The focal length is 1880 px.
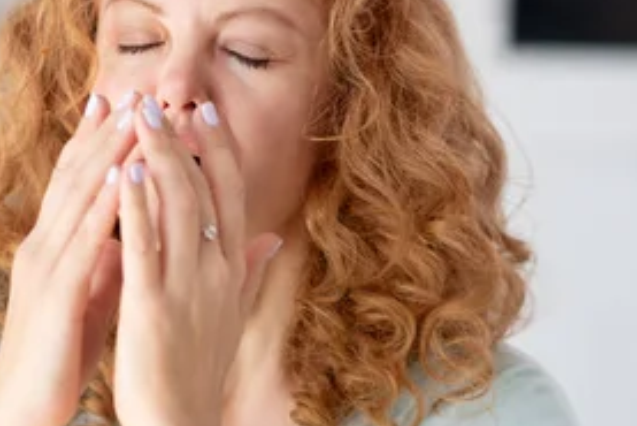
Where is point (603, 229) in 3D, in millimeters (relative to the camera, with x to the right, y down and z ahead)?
(637, 36, 4228)

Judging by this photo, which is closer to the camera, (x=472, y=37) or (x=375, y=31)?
(x=375, y=31)

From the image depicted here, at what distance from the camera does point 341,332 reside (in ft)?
4.79

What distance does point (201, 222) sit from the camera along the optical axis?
127 centimetres

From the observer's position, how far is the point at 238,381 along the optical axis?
151 centimetres

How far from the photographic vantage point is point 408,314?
1.46 meters

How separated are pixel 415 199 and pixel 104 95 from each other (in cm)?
27

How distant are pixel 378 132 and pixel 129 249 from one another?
28 cm

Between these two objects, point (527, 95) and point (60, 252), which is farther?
point (527, 95)

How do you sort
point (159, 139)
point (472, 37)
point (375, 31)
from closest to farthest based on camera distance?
point (159, 139) → point (375, 31) → point (472, 37)

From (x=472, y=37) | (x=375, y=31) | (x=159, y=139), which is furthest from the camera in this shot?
(x=472, y=37)

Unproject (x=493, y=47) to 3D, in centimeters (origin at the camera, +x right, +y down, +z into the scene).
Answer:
(39, -37, 419)

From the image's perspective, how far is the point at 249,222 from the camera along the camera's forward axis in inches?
57.4

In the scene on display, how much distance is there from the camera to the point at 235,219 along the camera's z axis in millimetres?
1296

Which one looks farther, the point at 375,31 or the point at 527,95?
the point at 527,95

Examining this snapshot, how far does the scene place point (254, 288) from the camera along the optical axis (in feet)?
4.45

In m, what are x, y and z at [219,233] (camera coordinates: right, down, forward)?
(-0.07, 0.01, 1.29)

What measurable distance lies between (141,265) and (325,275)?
0.90ft

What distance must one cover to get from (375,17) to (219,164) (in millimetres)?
241

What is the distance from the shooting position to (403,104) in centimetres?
149

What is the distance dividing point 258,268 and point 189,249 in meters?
0.11

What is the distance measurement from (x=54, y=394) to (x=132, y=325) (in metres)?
0.07

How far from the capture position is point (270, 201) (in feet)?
4.74
